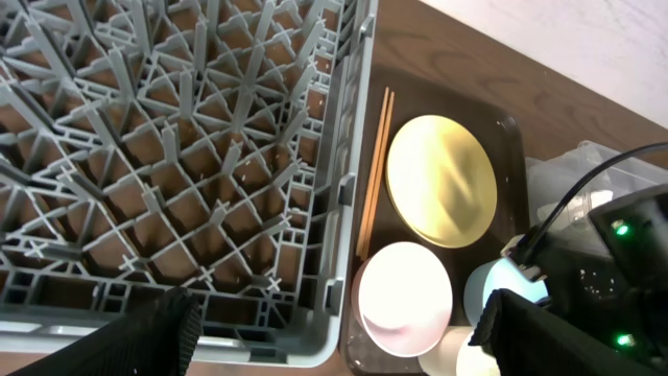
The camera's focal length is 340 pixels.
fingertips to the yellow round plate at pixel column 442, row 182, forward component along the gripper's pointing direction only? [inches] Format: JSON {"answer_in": 14.4}
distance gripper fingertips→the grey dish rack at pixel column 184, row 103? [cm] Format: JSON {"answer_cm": 29.8}
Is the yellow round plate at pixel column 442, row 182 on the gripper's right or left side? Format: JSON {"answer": "right"}
